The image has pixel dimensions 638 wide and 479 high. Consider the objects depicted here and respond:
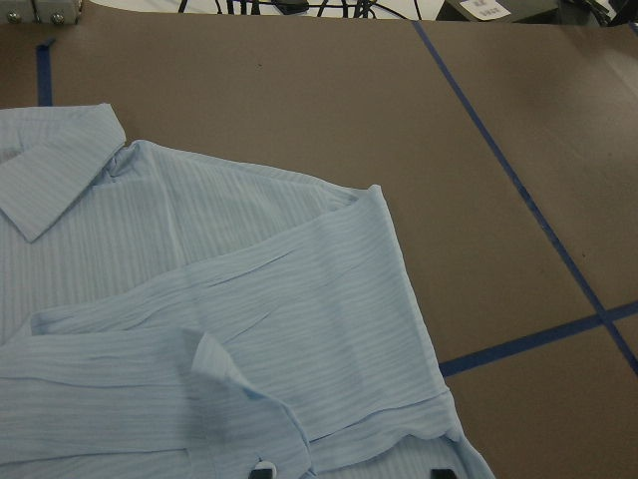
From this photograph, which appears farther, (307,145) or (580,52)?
(580,52)

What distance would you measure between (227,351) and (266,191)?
0.14 metres

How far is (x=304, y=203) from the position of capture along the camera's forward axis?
0.37m

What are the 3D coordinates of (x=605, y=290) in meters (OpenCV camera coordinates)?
(0.249, 0.042, 0.402)

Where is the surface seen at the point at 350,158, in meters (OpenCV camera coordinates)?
(0.027, -0.075, 0.412)

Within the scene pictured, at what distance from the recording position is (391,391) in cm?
30.2

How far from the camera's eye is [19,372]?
254 mm

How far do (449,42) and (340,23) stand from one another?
0.14 meters

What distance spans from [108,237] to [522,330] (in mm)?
312

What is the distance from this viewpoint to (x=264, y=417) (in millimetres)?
275

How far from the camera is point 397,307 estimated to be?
0.34 m

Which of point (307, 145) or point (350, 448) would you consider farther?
point (307, 145)

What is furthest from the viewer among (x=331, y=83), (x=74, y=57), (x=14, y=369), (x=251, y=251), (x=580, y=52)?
(x=580, y=52)

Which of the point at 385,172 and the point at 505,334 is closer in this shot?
the point at 505,334

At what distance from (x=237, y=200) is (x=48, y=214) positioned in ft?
0.42

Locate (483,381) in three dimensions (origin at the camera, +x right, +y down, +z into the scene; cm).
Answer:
(11.6, 9.8, 32.7)

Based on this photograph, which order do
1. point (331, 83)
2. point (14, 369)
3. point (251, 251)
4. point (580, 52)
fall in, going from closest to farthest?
1. point (14, 369)
2. point (251, 251)
3. point (331, 83)
4. point (580, 52)

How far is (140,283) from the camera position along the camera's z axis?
0.993 ft

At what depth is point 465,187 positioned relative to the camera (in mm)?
429

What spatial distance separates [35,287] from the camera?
0.28m

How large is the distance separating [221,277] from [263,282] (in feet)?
0.10

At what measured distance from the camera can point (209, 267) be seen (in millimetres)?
320

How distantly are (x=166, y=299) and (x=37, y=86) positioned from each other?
0.707ft
